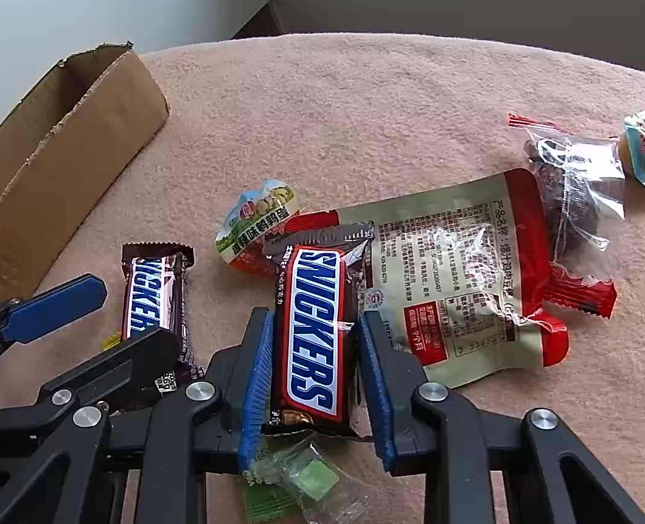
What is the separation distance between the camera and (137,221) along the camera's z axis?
0.200m

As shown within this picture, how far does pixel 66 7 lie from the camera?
293mm

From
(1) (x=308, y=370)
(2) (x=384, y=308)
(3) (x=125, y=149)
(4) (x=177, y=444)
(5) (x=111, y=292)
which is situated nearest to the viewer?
(4) (x=177, y=444)

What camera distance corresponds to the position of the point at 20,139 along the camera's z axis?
10.29 inches

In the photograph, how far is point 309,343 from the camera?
0.112m

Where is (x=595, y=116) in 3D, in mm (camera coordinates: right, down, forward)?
(149, -74, 151)

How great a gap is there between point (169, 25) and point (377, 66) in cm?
42.4

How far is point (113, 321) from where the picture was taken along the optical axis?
17.0 cm

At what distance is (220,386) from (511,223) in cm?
10.9

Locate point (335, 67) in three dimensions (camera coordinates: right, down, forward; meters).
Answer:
(0.009, -0.125, 0.219)

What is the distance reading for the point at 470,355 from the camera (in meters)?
0.118

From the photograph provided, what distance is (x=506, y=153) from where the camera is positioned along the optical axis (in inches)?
6.17

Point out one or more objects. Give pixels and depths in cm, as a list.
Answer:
- red-and-cream pouch [462, 267]: 12.2 cm

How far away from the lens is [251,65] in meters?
0.247

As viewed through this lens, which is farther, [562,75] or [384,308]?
[562,75]

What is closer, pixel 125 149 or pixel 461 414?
pixel 461 414

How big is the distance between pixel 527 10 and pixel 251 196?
0.628m

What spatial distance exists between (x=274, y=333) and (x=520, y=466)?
8.0cm
